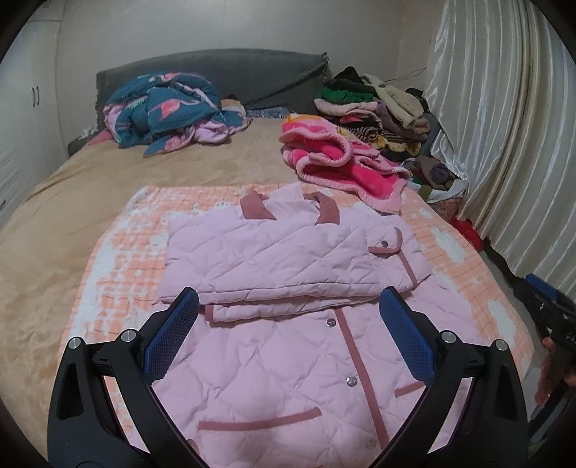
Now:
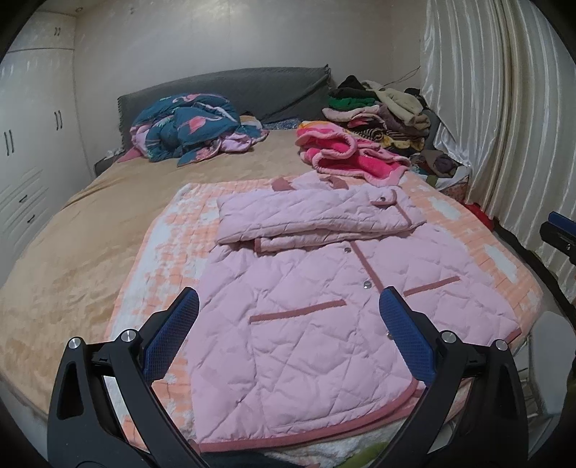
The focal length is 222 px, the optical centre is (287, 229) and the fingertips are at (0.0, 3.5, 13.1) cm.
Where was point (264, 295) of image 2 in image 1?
[216, 394]
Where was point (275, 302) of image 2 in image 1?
[230, 406]
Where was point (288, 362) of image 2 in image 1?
out of view
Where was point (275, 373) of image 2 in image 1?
out of view
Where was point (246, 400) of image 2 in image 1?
out of view
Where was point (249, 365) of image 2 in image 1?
out of view
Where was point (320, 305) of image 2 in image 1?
[287, 418]
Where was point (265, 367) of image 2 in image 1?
out of view
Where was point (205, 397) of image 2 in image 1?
out of view
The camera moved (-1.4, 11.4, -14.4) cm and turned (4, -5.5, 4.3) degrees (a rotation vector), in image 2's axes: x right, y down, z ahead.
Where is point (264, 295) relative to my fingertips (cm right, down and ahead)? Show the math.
In image 1: (216, 394)
Lens distortion: too large to triangulate
Depth by eye ≈ 33.8 cm
Right of the camera ≈ -3.7 cm
Down from the camera ≈ 10.4 cm
Offset = (right, down, depth) - fingertips = (-3.7, 10.4, 33.8) - (0.0, 3.5, 13.1) = (-3.7, 6.9, 20.7) cm
Would closing now pinch that exact spot? no
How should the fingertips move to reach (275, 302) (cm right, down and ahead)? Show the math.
In image 1: (230, 406)
Lens distortion: too large to triangulate
Depth by eye ≈ 32.5 cm
Right of the camera ≈ -1.8 cm
Down from the camera ≈ 11.2 cm
Offset = (right, down, depth) - fingertips = (-1.8, 11.2, 32.5) - (0.0, 3.5, 13.1) = (-1.8, 7.7, 19.4) cm
Would closing now pinch that exact spot? no
